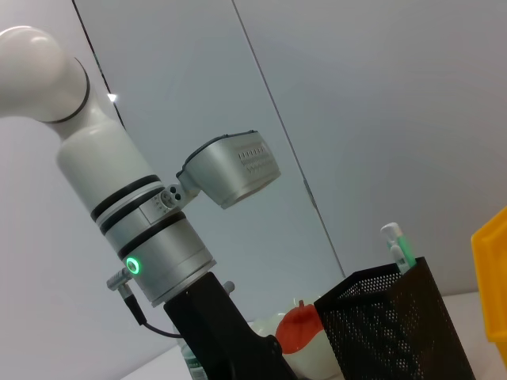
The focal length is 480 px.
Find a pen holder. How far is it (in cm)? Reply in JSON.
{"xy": [390, 328], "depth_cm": 35.1}
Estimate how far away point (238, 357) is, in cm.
35.3
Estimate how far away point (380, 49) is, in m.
0.61
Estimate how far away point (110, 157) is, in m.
0.37
